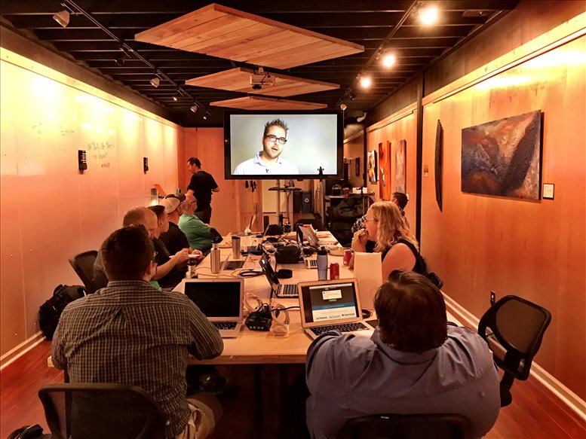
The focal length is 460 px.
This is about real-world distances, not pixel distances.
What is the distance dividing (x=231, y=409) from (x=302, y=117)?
14.8ft

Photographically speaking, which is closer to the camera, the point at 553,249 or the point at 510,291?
the point at 553,249

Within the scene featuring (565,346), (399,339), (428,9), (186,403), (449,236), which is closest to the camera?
(399,339)

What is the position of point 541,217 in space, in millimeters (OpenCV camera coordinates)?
(1817, -11, 3367)

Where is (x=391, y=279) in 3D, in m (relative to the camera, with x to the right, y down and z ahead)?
(0.31, 0.19, 1.47)

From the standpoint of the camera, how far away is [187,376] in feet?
9.92

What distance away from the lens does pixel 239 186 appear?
10.3 m

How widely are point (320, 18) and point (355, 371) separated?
360 centimetres

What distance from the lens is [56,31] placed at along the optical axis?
14.6ft

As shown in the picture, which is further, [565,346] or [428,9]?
[428,9]

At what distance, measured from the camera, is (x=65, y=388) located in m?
1.42

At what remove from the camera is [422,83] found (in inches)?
249

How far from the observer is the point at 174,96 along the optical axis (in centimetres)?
793

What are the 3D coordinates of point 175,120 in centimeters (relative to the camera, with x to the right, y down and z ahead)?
(-262, -220, 1025)

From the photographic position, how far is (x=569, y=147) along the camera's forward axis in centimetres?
299

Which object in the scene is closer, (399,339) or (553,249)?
(399,339)

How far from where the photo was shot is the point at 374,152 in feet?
31.9

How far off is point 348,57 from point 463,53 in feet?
4.35

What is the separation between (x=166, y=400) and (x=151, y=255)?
0.53m

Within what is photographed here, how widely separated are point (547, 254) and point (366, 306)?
160cm

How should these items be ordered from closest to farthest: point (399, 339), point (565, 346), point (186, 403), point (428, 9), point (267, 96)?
point (399, 339)
point (186, 403)
point (565, 346)
point (428, 9)
point (267, 96)

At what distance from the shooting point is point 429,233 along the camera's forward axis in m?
6.19

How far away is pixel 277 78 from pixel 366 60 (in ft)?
4.01
